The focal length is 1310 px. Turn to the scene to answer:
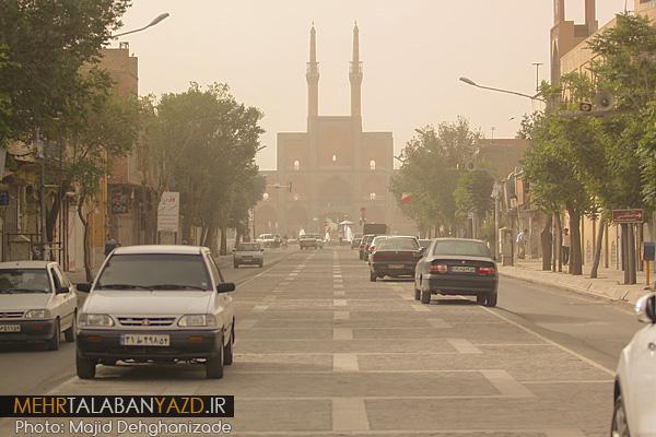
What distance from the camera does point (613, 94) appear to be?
3953 cm

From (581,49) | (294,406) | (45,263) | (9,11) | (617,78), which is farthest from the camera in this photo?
(581,49)

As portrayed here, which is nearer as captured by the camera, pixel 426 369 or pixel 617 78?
pixel 426 369

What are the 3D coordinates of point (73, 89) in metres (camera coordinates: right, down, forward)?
(-5.70, -2.91, 29.31)

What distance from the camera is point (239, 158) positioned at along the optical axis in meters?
78.4

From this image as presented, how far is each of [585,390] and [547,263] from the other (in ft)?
161

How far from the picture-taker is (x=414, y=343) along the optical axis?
2083 centimetres

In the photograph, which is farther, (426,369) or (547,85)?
(547,85)

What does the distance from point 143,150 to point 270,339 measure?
5161cm

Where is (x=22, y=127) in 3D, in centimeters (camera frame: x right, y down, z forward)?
(-676, -202, 2891)

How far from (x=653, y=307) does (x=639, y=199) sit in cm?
3719

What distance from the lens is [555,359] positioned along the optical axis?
1786 centimetres

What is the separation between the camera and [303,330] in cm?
2425

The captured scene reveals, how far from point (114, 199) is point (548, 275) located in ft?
75.2

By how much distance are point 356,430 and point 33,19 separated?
1889 centimetres

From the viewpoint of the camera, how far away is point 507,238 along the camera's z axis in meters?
71.0

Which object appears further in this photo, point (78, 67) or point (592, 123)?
point (592, 123)

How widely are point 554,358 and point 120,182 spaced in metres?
59.6

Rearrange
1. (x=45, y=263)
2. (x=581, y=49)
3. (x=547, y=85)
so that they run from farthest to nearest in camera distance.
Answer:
(x=581, y=49) → (x=547, y=85) → (x=45, y=263)

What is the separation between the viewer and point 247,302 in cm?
3512

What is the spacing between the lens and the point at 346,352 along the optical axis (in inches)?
762

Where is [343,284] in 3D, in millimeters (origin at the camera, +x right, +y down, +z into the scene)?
(564, 2355, 46500)

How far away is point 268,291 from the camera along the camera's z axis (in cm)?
4194
